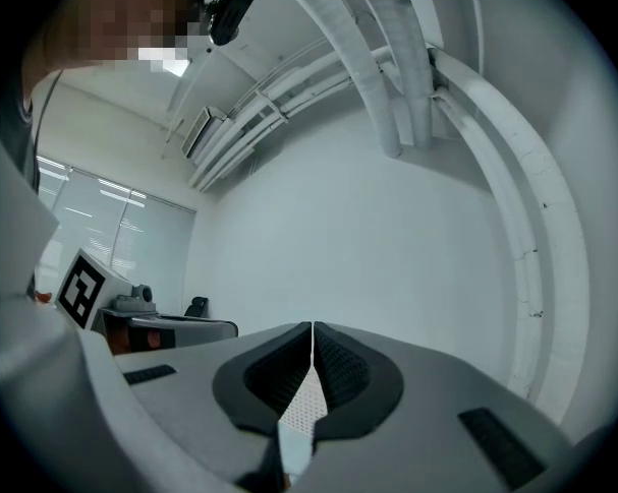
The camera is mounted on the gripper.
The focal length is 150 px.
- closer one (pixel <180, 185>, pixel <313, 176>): pixel <313, 176>
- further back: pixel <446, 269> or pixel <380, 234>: pixel <380, 234>
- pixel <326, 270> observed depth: 36 inches
